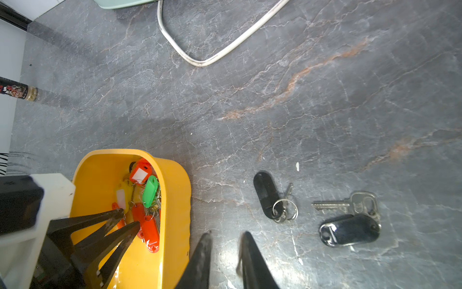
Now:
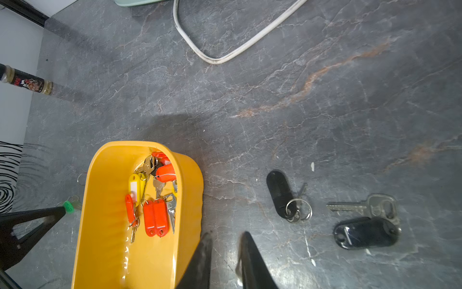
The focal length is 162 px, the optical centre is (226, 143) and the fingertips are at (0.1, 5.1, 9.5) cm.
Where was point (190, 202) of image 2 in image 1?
[176, 208]
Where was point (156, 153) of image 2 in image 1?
[142, 159]
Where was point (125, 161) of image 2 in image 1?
[111, 169]
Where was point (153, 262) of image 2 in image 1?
[143, 270]
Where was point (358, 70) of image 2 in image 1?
[339, 70]
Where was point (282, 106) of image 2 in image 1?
[267, 107]
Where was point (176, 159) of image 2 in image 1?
[160, 167]
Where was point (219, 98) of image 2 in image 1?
[205, 100]
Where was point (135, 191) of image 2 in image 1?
[122, 199]
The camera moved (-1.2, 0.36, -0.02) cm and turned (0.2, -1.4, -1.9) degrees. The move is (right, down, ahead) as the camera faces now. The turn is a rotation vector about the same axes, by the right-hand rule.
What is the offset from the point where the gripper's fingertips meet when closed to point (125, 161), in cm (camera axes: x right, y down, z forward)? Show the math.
Match in image 1: (111, 169)
Lens distortion: small
With the camera's turn undone = (111, 169) rotated by (-0.2, 1.4, 1.9) degrees = (116, 165)
Parallax in x = 116 - 125 = -9 px, too small to triangulate
Depth by eye: about 25.6 cm
Right of the camera: about -15.8 cm
Down from the camera: about 2.7 cm
From the fingertips = (right, down, depth) - fingertips = (-15.8, 2.7, 25.6) - (0.1, 5.1, 9.5) = (-15.9, -2.4, 16.1) cm
Is that point where the fingertips would close? no
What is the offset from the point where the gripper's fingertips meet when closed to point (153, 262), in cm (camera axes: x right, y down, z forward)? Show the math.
Match in image 1: (143, 270)
Lens distortion: small
With the camera's turn undone = (143, 270) rotated by (-0.2, 1.4, 1.9) degrees = (144, 267)
Parallax in x = 144 - 153 = -9 px, too small to triangulate
Depth by eye: about 24.1 cm
Right of the camera: about -10.9 cm
Down from the camera: about 16.5 cm
From the fingertips = (right, down, depth) - fingertips = (-10.9, 16.5, 24.1) - (0.1, 5.1, 9.5) = (-11.0, 11.4, 14.6) cm
Is that point where the fingertips would close? no
